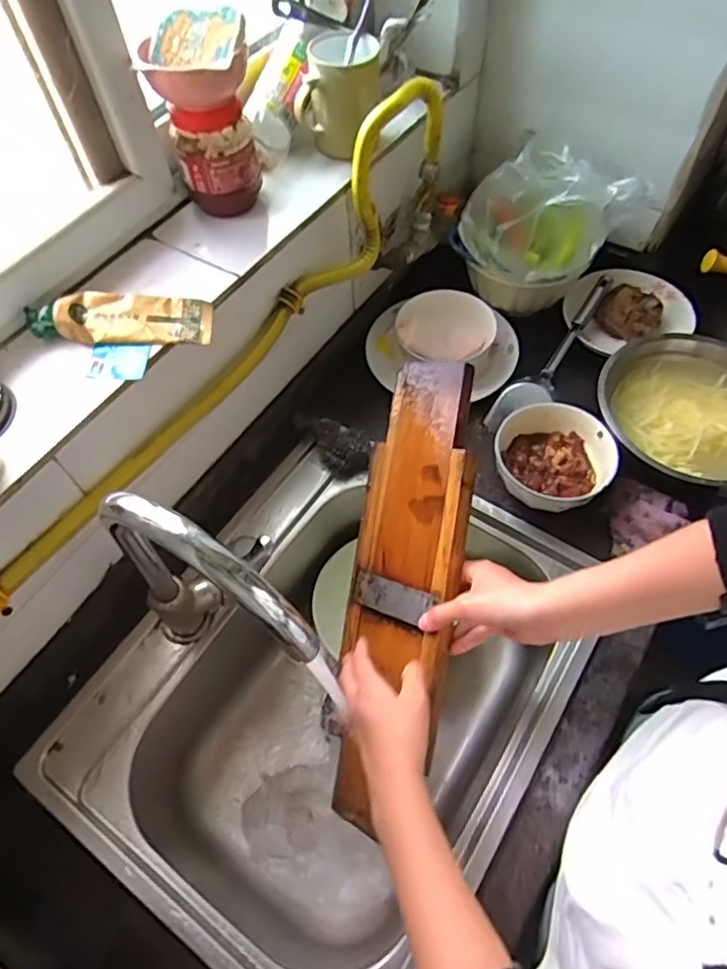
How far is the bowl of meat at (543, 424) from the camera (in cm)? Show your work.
Endpoints: (494, 457), (619, 457)
Actual span: about 15.3 cm
Span in pixels = 619 - 494 = 125 px
Focal length: about 600 px
Depth = focal length * actual span / span in pixels = 600 * 15.3 / 125 = 73.4 cm
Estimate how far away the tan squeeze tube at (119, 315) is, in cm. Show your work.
Endpoints: (25, 315), (213, 315)
Actual span: about 18.1 cm
Span in pixels = 213 - 25 = 188 px
Depth = focal length * actual span / span in pixels = 600 * 18.1 / 188 = 57.8 cm
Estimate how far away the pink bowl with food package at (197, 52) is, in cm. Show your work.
Endpoints: (133, 65), (246, 65)
Actual span: about 10.7 cm
Span in pixels = 246 - 133 = 113 px
Depth = focal length * actual span / span in pixels = 600 * 10.7 / 113 = 56.8 cm
